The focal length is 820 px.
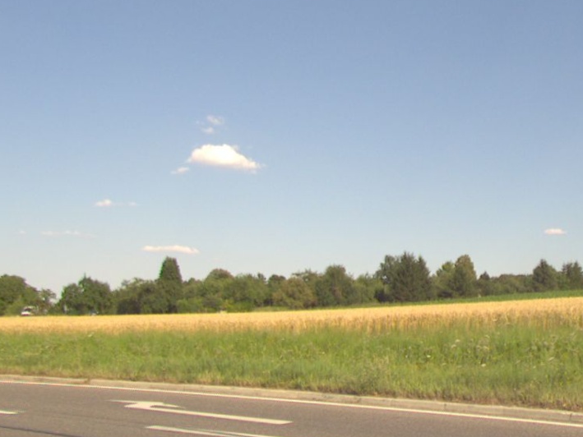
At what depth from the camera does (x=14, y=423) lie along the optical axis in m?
11.7

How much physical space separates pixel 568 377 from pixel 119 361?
496 inches

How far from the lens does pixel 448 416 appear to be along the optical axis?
34.7 feet

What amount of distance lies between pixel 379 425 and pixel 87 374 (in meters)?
9.75

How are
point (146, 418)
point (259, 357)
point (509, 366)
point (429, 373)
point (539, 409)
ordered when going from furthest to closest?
point (259, 357)
point (429, 373)
point (509, 366)
point (146, 418)
point (539, 409)

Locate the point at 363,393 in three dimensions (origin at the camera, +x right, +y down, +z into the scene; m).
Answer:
(1.11, 2.59, 12.38)

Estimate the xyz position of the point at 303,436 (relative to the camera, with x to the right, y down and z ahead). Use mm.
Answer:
(134, 2462, 9408)

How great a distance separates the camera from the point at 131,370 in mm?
17485

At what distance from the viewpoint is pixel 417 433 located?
30.7 feet

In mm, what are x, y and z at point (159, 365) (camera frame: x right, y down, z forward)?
(-2605, 2882, 16661)

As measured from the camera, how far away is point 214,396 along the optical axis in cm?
1448

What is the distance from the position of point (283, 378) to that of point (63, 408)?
3.55 metres

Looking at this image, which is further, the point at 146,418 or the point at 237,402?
the point at 237,402

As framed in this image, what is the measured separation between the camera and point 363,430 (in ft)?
31.8

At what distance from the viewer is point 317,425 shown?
1025 cm

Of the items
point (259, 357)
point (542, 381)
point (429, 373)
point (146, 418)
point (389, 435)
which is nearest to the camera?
point (389, 435)

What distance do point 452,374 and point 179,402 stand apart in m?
4.55

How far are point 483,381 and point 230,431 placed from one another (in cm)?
388

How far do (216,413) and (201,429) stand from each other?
5.79 feet

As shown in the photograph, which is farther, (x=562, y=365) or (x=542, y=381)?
(x=562, y=365)

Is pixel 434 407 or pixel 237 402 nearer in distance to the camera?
pixel 434 407

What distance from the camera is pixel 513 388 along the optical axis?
11004 mm

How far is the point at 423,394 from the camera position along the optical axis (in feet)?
38.2
